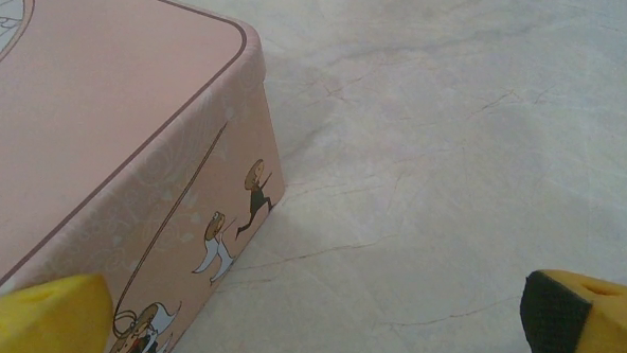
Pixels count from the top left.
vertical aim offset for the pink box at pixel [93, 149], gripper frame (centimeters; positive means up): 2.3
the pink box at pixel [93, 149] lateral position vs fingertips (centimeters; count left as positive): 5.7
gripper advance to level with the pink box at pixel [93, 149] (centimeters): 2.6
